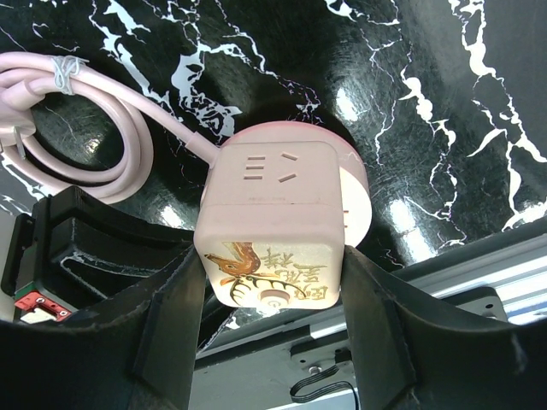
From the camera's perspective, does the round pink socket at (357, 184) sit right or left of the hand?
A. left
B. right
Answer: B
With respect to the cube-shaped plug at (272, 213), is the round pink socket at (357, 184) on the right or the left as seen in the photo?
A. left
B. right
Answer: B
